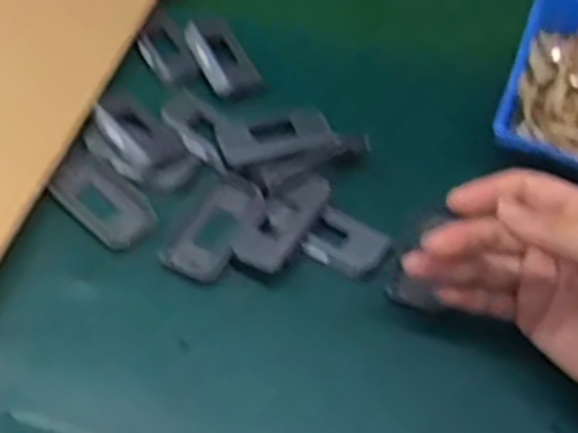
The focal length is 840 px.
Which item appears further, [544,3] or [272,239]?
[544,3]

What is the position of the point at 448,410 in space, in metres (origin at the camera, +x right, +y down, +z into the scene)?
(0.085, 0.105, 0.461)

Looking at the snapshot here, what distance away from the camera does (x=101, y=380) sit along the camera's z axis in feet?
1.491

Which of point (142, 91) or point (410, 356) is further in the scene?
point (142, 91)

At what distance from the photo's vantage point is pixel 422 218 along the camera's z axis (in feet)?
1.720

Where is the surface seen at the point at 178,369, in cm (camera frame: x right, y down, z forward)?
(-6.2, 8.6, 46.4)

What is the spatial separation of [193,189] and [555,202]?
0.218 m

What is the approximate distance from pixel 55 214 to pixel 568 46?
344 mm

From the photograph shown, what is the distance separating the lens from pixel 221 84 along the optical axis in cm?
57.4

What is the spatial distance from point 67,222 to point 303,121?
0.166 metres

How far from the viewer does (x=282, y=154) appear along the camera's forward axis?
1.766 feet

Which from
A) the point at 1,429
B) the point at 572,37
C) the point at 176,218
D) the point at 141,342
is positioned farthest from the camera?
the point at 572,37

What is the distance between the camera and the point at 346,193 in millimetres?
528

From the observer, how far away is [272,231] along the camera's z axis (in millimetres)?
509

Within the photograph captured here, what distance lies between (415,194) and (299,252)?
89mm

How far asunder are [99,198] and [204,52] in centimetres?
13.7

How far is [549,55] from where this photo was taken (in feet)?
1.792

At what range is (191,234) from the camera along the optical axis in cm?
51.0

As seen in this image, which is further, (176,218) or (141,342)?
(176,218)

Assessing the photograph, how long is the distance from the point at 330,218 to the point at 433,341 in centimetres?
9.7

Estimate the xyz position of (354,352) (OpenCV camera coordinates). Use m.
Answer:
(0.036, 0.077, 0.477)

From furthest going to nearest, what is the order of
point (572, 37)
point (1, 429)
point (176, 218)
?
1. point (572, 37)
2. point (176, 218)
3. point (1, 429)

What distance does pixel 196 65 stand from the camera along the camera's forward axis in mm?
585
